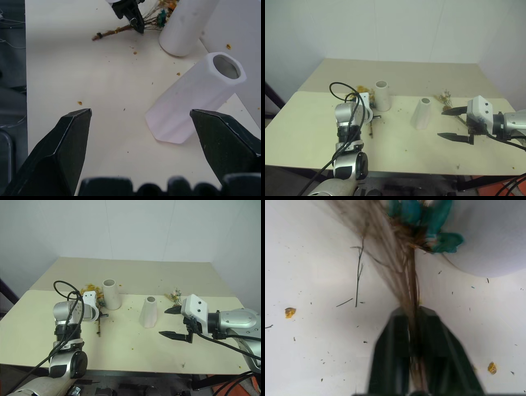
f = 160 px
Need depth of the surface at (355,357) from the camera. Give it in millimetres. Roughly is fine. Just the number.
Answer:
106
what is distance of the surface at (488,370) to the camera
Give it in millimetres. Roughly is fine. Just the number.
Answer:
117
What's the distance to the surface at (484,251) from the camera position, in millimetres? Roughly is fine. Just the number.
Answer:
90
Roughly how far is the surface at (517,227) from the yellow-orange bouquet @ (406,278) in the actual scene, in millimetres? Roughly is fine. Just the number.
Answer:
62
